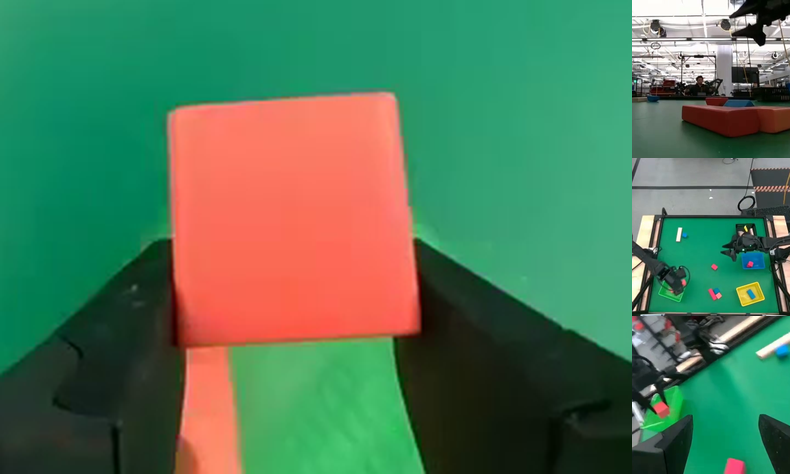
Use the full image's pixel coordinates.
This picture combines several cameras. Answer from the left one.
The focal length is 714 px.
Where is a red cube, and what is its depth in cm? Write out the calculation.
Location: (290, 215)
Edges: (283, 100), (300, 341)
Size in pixels = √((300 − 283)² + (341 − 100)²) = 242 px
Real size ≈ 3.1 cm
Distance = focal length × real size ÷ size in pixels = 714 × 3.1 ÷ 242 = 9.1 cm
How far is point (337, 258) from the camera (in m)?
0.089
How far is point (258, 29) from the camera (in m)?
0.190
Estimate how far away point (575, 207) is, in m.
0.228
